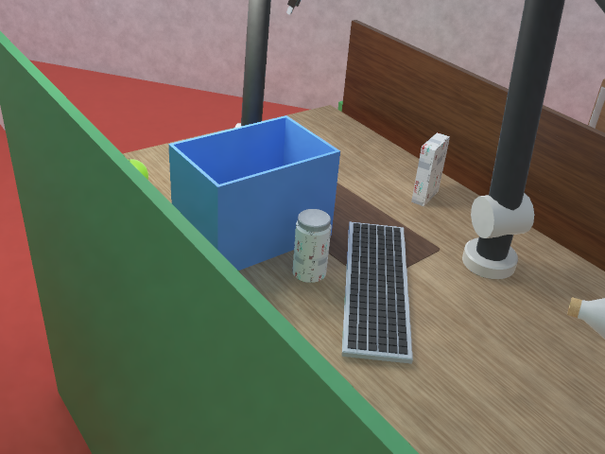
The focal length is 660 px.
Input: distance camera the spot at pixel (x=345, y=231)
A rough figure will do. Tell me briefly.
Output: Roughly 156 centimetres.
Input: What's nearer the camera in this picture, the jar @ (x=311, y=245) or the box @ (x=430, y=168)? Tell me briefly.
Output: That's the jar.
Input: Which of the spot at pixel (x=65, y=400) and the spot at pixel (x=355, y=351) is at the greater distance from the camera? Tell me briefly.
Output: The spot at pixel (x=65, y=400) is farther.
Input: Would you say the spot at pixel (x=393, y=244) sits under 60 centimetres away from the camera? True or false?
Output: false
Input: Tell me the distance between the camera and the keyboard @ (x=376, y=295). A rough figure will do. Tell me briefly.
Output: Looks like 135 centimetres.
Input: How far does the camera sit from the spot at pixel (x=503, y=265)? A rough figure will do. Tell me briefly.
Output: It's about 143 centimetres away.
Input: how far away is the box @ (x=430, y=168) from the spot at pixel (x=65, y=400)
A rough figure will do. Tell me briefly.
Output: Around 129 centimetres.
